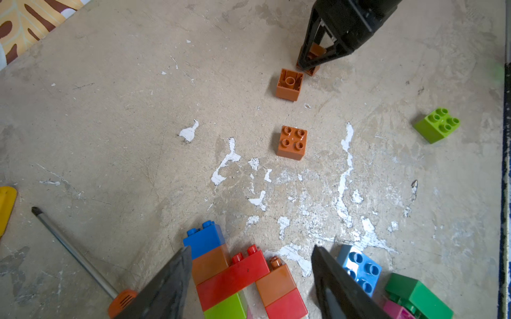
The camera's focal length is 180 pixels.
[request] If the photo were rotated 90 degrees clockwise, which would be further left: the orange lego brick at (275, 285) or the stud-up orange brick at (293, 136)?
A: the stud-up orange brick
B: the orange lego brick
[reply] B
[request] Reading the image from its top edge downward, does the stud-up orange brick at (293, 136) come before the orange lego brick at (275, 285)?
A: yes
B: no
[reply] A
